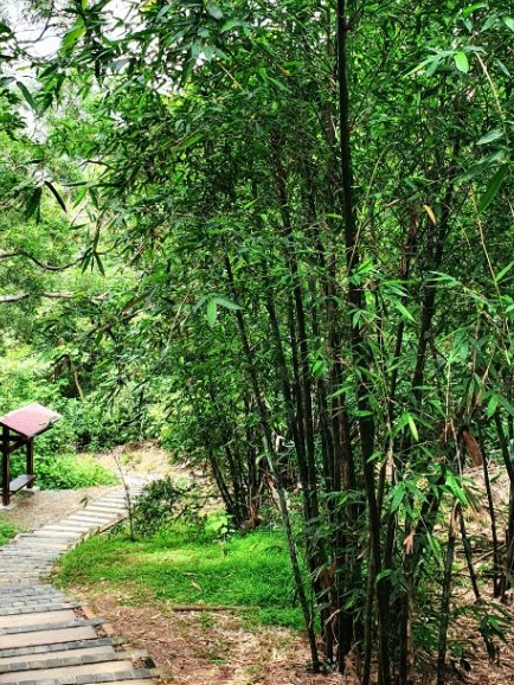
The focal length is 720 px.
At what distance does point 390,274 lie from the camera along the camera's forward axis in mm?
2442

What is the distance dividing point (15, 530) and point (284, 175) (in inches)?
297

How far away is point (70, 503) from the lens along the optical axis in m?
10.7

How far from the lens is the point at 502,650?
12.0ft

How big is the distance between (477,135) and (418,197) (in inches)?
10.1

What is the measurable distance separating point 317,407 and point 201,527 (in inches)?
166

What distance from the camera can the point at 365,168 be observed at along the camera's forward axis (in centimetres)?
251

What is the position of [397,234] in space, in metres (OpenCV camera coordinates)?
(0.52, -0.41, 2.67)

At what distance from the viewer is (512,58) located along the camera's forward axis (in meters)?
2.07

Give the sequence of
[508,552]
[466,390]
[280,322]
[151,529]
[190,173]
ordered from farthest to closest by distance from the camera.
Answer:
[151,529] > [508,552] > [280,322] > [190,173] > [466,390]

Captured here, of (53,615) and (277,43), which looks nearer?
(277,43)

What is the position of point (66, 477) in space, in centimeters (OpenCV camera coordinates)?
(-316, 221, 1189)

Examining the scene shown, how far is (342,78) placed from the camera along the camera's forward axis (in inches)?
83.1

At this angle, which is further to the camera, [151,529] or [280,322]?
[151,529]

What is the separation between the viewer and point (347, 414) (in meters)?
2.60

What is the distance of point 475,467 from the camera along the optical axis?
20.3 feet

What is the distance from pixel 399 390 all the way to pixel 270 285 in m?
0.69

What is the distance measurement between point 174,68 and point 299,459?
5.40ft

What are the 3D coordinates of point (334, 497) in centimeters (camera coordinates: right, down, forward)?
(29, 58, 279)

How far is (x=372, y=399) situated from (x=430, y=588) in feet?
5.14

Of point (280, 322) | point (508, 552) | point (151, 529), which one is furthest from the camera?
point (151, 529)

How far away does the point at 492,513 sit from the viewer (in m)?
3.95
